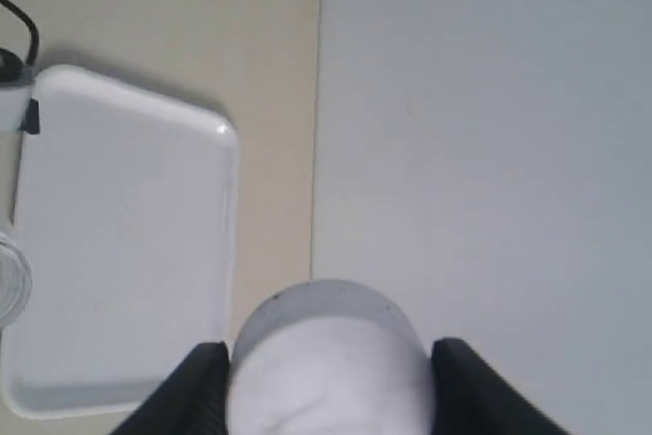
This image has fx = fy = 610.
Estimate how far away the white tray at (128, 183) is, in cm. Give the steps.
Actual size ≈ 26.0 cm
Opposite edges: (106, 411), (140, 91)
Size in pixels = √((140 − 106)² + (411 − 91)²) = 322 px
Distance = focal length × actual size ÷ size in pixels = 610 × 26.0 ÷ 322 = 49.3 cm
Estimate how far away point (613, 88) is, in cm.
46.7
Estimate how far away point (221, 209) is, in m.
0.58
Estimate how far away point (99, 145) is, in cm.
49.5
